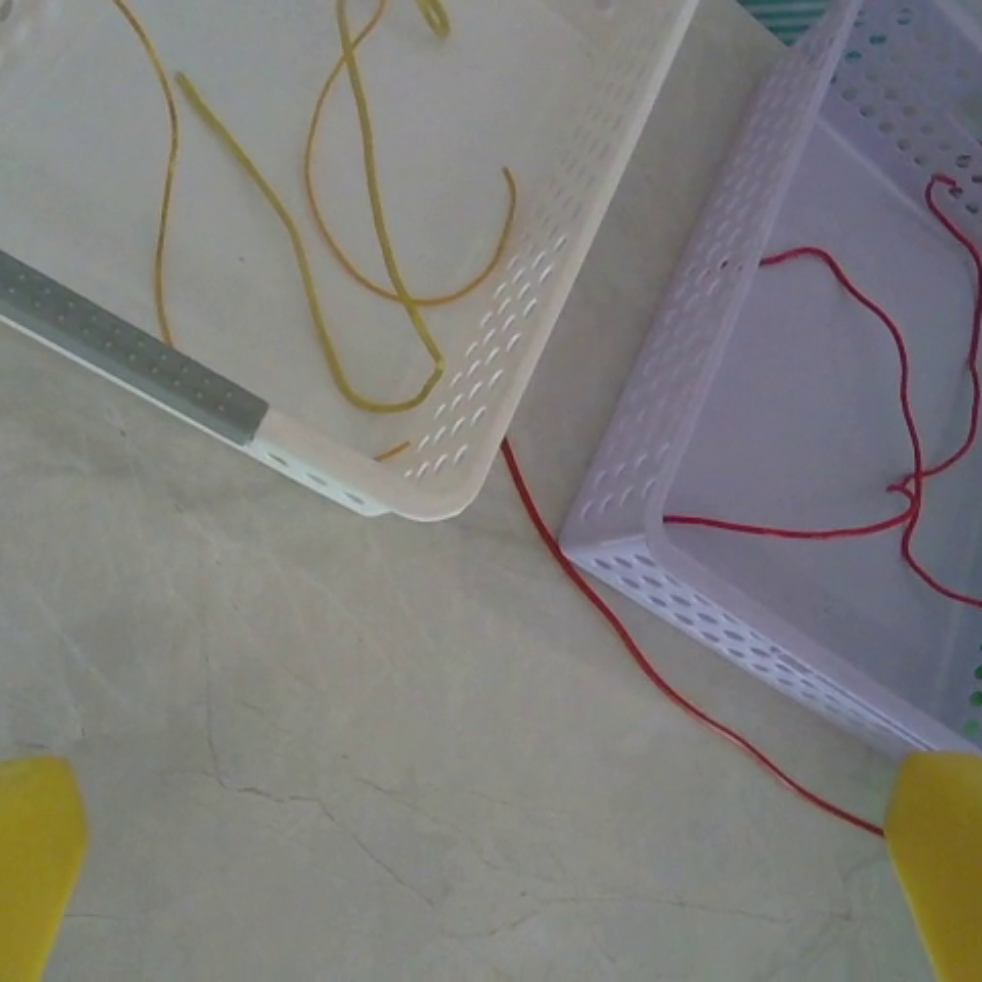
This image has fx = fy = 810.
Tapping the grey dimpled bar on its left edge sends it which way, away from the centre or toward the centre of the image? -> toward the centre
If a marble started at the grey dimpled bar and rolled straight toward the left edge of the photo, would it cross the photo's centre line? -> no
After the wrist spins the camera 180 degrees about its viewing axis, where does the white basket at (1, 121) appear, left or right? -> right
